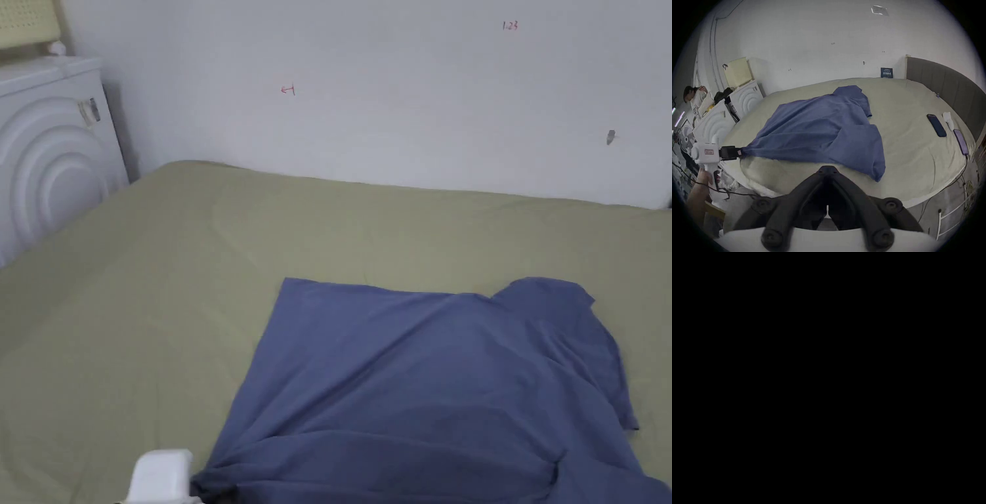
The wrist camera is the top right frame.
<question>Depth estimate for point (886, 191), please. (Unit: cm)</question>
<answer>15.5cm</answer>
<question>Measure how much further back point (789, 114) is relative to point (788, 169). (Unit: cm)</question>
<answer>23.0cm</answer>
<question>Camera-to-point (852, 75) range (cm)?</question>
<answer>104.2cm</answer>
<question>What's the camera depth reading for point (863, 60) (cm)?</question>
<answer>89.5cm</answer>
